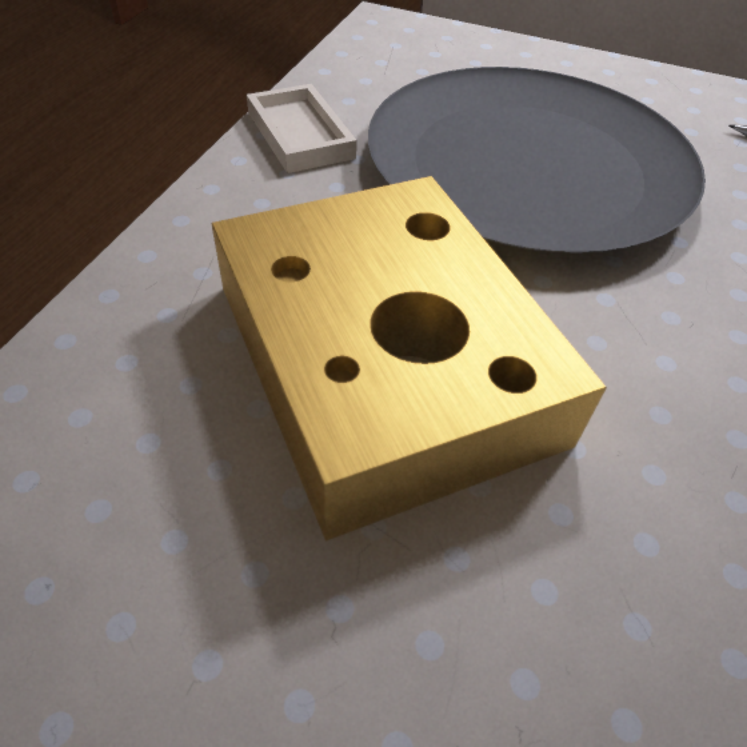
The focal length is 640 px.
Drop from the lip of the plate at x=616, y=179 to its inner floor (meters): 0.016 m
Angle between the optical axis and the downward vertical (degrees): 40 degrees
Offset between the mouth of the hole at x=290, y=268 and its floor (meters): 0.009 m
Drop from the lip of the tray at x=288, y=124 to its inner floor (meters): 0.009 m
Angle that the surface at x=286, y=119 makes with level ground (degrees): 0 degrees
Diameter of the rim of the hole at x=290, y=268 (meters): 0.020 m
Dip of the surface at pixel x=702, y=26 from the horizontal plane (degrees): 90 degrees
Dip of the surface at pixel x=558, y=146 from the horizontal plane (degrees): 0 degrees
